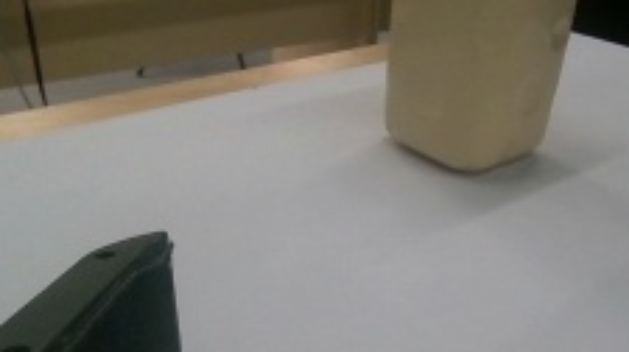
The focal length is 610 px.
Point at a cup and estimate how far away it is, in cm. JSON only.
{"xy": [479, 54], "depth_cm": 31.0}
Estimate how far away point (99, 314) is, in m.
0.076
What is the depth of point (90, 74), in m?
1.504
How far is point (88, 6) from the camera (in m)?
1.423
